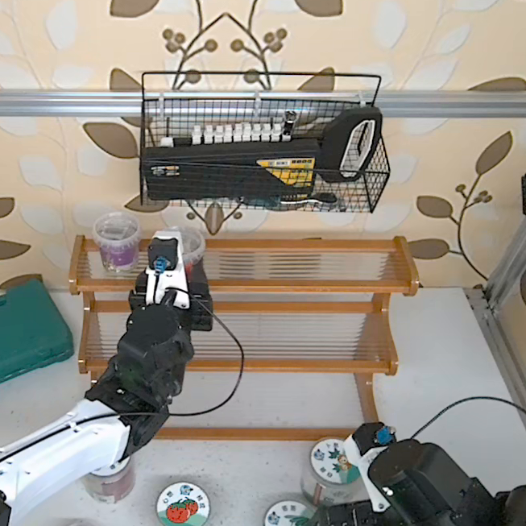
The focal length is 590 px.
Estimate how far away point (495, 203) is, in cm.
108.5
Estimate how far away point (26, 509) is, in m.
0.52
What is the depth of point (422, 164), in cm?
103.6
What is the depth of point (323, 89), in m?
0.93
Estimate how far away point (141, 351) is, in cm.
60.5
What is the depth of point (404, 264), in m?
0.84
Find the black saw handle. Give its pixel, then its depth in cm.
(342, 123), 84.0 cm
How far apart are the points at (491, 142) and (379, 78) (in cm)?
26.7
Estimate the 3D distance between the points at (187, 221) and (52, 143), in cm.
28.0
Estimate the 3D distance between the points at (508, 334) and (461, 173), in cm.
38.0
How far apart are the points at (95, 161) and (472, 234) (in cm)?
73.1
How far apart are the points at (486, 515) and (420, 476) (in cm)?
7.1
